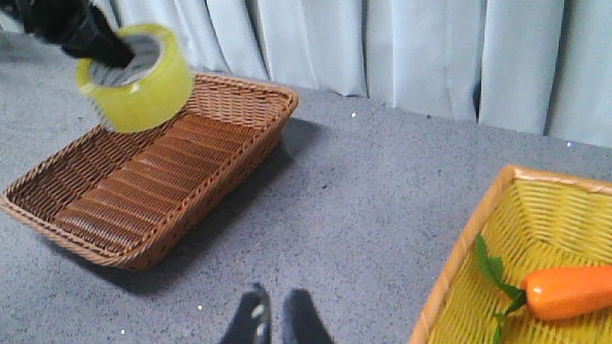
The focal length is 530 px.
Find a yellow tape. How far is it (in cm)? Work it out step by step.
Position in the image: (138, 97)
Endpoints: (97, 107), (179, 50)
Span in pixels = √((179 - 97)² + (107 - 50)²) = 100 px
Physical span ≈ 10.0 cm
Distance = focal length · physical span / span in pixels = 530 · 10.0 / 100 = 53.0 cm
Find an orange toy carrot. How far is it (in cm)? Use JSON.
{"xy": [562, 293], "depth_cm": 42.9}
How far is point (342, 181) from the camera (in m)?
0.65
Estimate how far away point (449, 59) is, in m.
0.65
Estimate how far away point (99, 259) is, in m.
0.53
